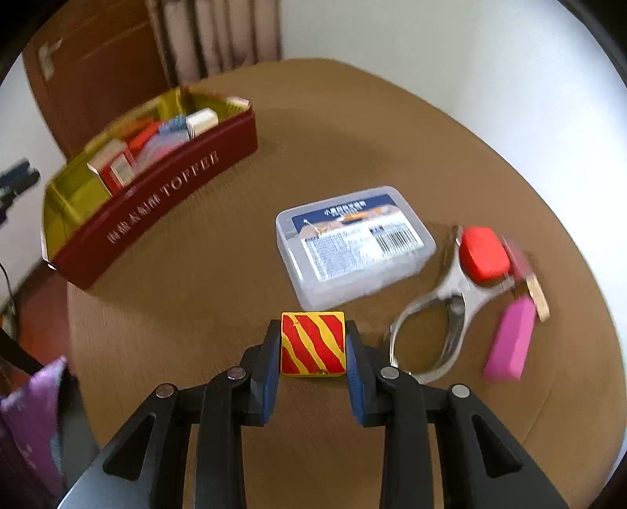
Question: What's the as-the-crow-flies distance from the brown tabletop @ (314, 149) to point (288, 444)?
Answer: 0.253 m

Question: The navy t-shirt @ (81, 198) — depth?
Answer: not in frame

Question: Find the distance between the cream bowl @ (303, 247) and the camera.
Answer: no cream bowl in view

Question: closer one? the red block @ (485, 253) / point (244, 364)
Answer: point (244, 364)

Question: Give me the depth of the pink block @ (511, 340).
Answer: 0.113 m

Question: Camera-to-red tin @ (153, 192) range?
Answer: 0.153 m

